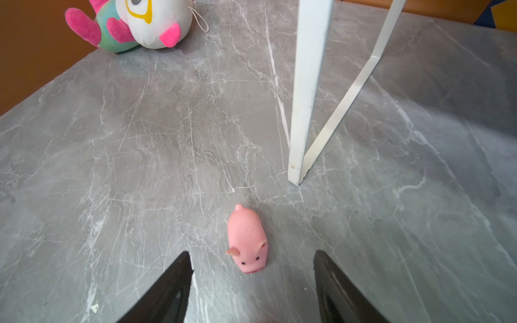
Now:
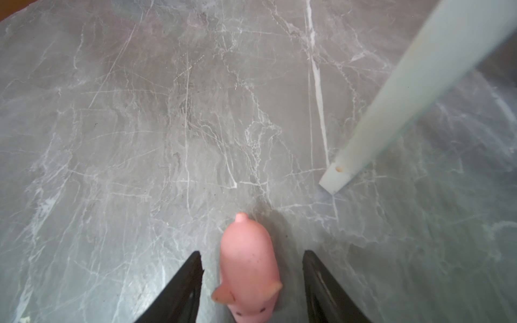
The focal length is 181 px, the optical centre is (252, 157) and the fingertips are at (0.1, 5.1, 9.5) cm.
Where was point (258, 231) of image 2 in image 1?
[250, 213]
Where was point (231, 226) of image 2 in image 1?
[233, 213]
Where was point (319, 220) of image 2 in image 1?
[291, 204]
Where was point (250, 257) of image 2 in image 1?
[246, 228]
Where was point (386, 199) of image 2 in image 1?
[333, 183]
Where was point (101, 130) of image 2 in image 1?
[130, 166]
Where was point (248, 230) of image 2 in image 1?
[244, 213]
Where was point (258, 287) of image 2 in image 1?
[253, 244]
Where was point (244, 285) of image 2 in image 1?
[244, 245]
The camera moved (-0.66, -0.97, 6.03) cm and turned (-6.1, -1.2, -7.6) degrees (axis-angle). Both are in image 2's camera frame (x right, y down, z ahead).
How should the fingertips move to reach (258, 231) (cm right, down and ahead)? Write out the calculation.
In image 1: (250, 213)
Lens distortion: small
Corrected for the turn = (250, 213) rotated by (6.1, 1.2, 7.6) degrees = (248, 192)
Parallax in y = 192 − 231 = -39 px
Pixels from centre = 192 − 157 = 35 px
Depth = (focal length × move down − pixels from centre × move ahead) ÷ parallax = (181 × (-0.97) − 35 × 6.03) ÷ (-39) = (-175.57 − 211.05) ÷ (-39) = -386.62 ÷ (-39) = 9.9 cm
Right of the camera ≈ 0.3 cm
Down from the camera ≈ 3.8 cm
Offset = (right, down, depth) − fingertips = (0.3, 3.8, 9.9) − (0.1, 5.1, 9.5) = (0.2, -1.3, 0.4) cm
Is that point where the fingertips would close? maybe
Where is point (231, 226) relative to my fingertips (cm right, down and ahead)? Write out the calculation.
In image 1: (233, 213)
Lens distortion: small
Corrected for the turn = (233, 213) rotated by (6.1, 1.2, 7.6) degrees = (231, 190)
Parallax in y = 190 − 226 = -36 px
Pixels from centre = 190 − 157 = 33 px
Depth = (focal length × move down − pixels from centre × move ahead) ÷ parallax = (181 × (-0.97) − 33 × 6.03) ÷ (-36) = (-175.57 − 198.99) ÷ (-36) = -374.56 ÷ (-36) = 10.4 cm
Right of the camera ≈ -1.2 cm
Down from the camera ≈ 3.7 cm
Offset = (right, down, depth) − fingertips = (-1.2, 3.7, 10.4) − (0.1, 5.1, 9.5) = (-1.3, -1.4, 0.9) cm
Is that point where the fingertips would close? maybe
